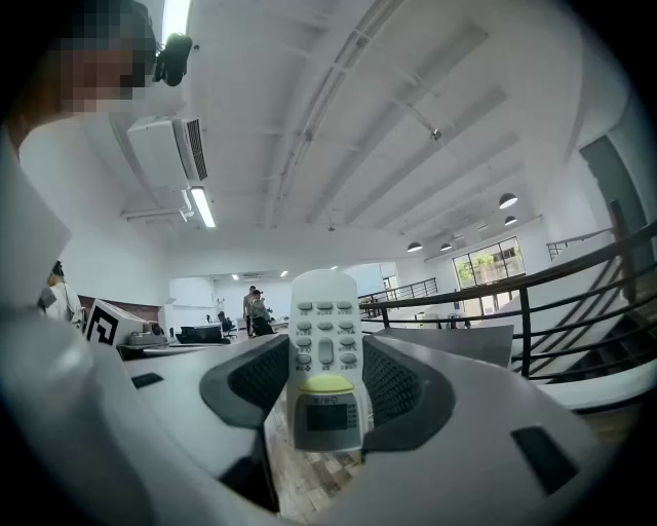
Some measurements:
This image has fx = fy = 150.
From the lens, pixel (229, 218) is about 3.64 m away.
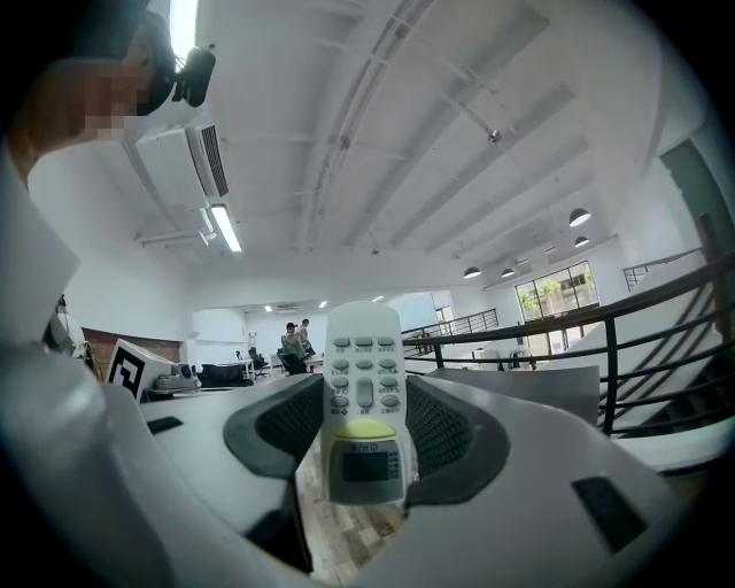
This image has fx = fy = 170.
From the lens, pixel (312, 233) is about 3.63 m away.
